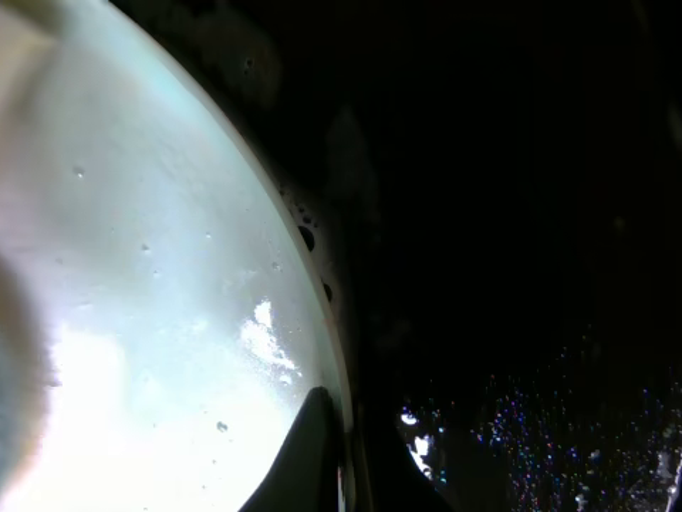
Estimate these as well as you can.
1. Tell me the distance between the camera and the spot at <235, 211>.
9.6 cm
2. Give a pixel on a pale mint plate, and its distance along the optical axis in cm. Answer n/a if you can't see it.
<151, 270>, 10.2 cm
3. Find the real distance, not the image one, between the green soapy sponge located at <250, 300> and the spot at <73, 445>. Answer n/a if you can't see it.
n/a
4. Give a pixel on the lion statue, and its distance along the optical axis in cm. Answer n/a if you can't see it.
n/a
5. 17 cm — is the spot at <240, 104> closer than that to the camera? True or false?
true
